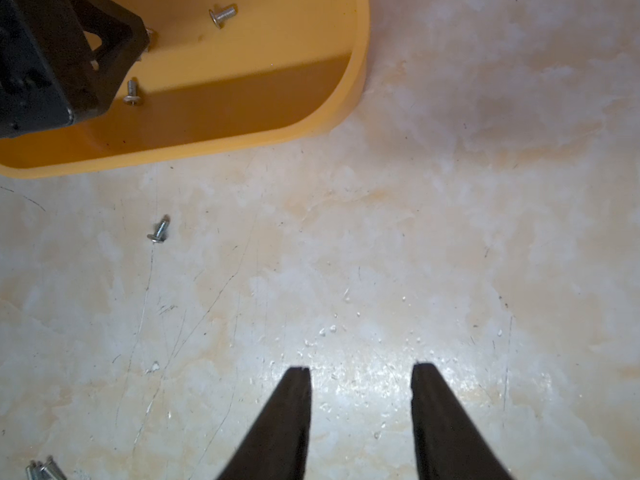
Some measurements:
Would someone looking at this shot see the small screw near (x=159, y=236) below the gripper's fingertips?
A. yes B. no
B

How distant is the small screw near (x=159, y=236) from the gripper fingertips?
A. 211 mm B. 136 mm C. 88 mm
A

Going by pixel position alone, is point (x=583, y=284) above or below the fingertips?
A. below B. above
B

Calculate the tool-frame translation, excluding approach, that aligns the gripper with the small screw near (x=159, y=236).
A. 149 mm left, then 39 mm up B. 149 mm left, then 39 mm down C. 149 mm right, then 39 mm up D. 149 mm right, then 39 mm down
B

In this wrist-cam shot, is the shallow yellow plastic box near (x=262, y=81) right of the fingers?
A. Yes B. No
B

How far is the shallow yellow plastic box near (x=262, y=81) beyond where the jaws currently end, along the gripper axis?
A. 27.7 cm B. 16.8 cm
B

